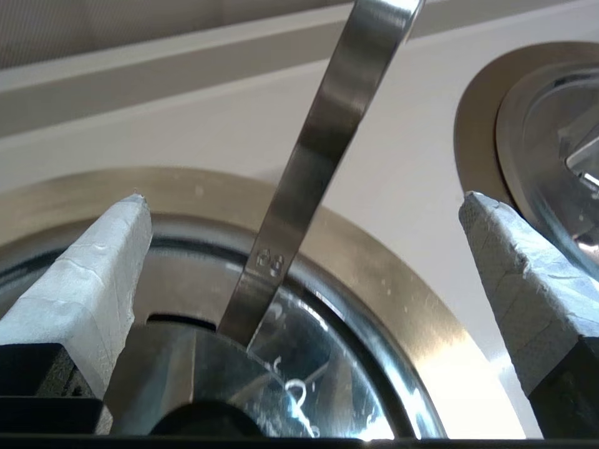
[request] How far away does point (x=356, y=390) sit from the point where this was shot (cm)? Spell it out.
[reply] Seventeen centimetres.
[request] Locate any lid with one point.
[reply] (x=321, y=380)
[request] Please report the distance between the lens and point (x=153, y=333). Measure in cm. Spell it out.
[reply] Sixteen centimetres.
